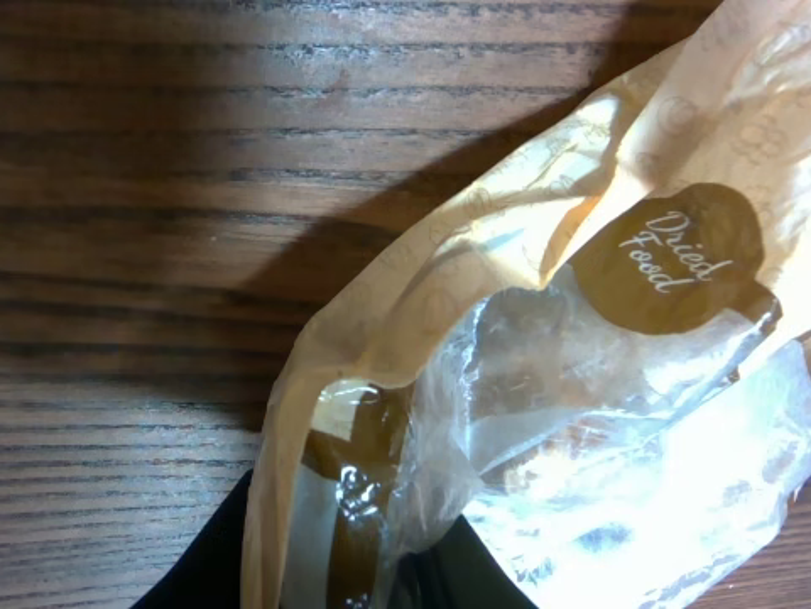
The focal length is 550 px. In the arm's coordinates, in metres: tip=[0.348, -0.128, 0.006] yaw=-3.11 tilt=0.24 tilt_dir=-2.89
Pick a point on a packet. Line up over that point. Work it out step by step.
Packet: at (592, 345)
Where the gripper would land: (313, 442)
Error right in the image: about 0.048 m
Error up in the image: about 0.025 m
Image right, in the arm's axes = (cos(yaw), sin(yaw)) = (cos(-3.11), sin(-3.11)) = (-1.000, -0.032)
Image up, in the arm's axes = (-sin(yaw), cos(yaw)) = (0.032, -1.000)
Move = error right * image right + error up * image up = 0.048 * (-1.000, -0.032) + 0.025 * (0.032, -1.000) = (-0.047, -0.027) m
Target = tip + move = (0.348, -0.128) + (-0.047, -0.027) = (0.301, -0.155) m
Distance to move = sqrt((-0.047)^2 + (-0.027)^2) = 0.054 m
Lined up already (within 0.02 m)? 0.054 >= 0.02, so no
